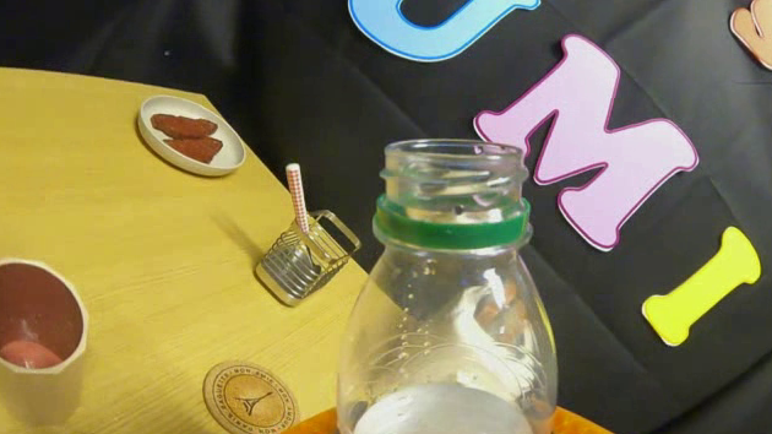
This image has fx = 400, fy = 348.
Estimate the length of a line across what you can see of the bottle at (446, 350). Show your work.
Real span ≈ 5.4 cm
Edge pixels: (345, 338), (555, 363)
Apparent span = √((555 - 345)² + (363 - 338)²) = 211 px
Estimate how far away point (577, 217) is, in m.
0.669
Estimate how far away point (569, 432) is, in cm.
11.2
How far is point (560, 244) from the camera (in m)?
0.682
